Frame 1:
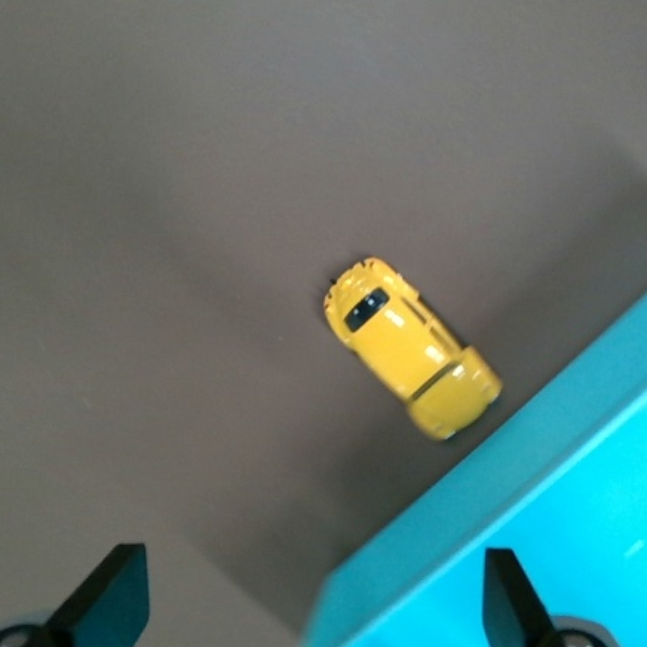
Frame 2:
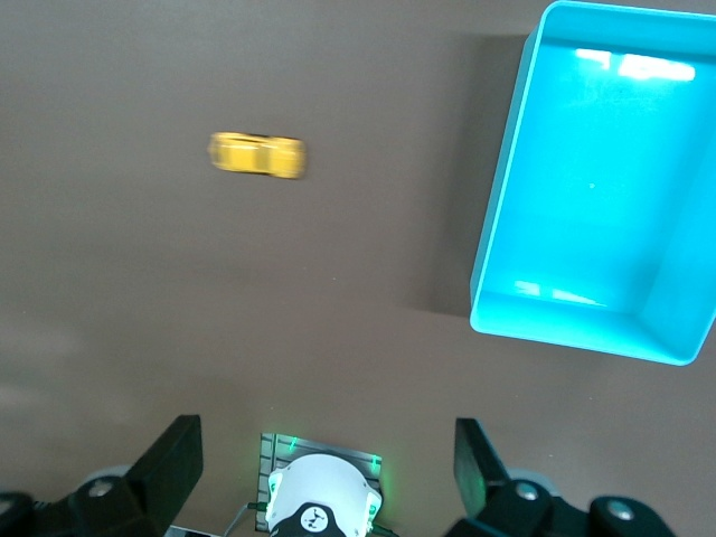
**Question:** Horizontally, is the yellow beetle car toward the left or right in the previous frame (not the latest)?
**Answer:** Right.

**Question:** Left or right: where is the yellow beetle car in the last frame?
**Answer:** Left.

